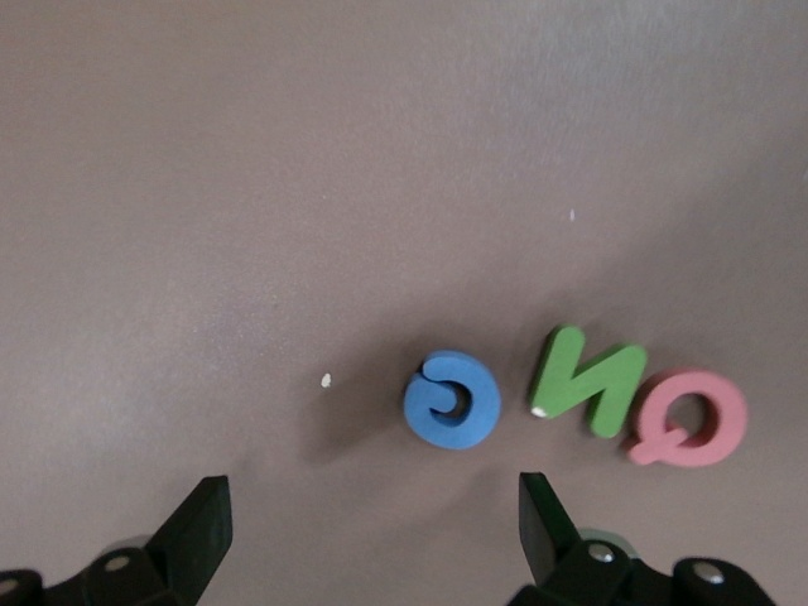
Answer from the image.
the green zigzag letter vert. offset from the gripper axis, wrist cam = 3.6 centimeters up
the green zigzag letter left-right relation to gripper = right
